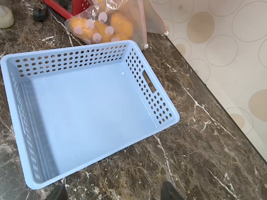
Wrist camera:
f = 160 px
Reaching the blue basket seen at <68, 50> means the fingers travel 109 mm left, 22 mm up and 325 mm forward.
